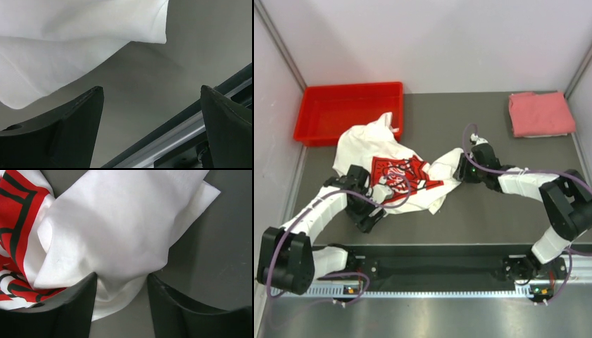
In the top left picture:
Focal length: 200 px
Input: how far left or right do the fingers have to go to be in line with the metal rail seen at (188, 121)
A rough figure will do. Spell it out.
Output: right by forty-four millimetres
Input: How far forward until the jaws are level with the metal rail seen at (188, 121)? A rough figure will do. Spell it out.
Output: nineteen millimetres
